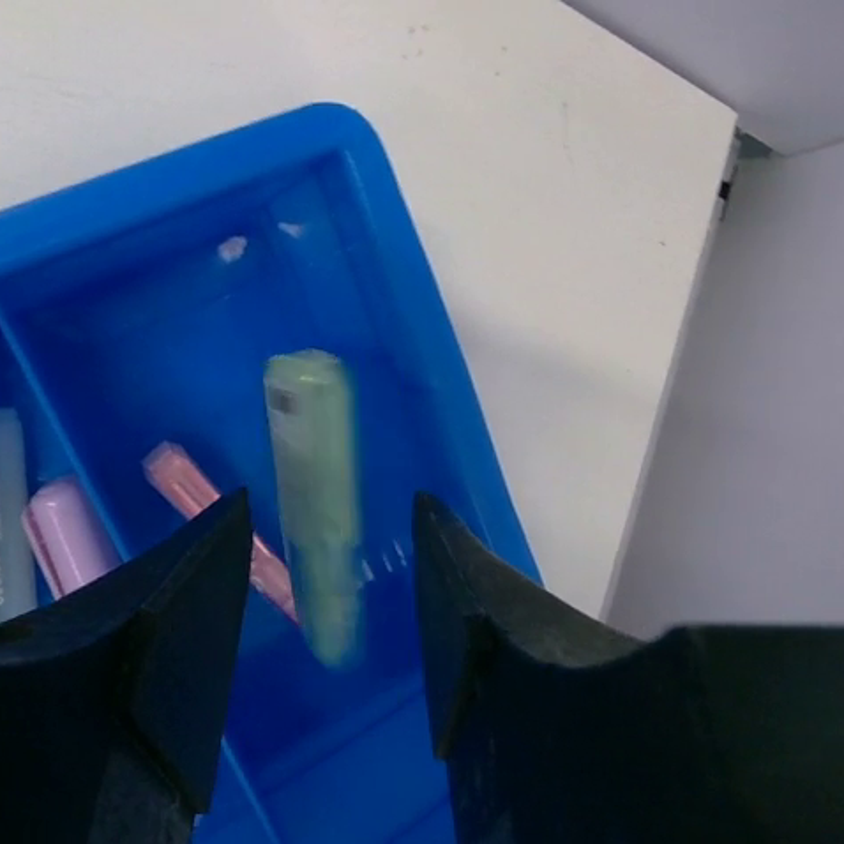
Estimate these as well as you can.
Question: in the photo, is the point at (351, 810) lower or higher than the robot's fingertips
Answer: Lower

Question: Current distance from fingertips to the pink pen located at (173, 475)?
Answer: 3.2 inches

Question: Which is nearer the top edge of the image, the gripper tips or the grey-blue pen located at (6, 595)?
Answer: The gripper tips

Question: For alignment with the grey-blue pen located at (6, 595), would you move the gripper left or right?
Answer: Left

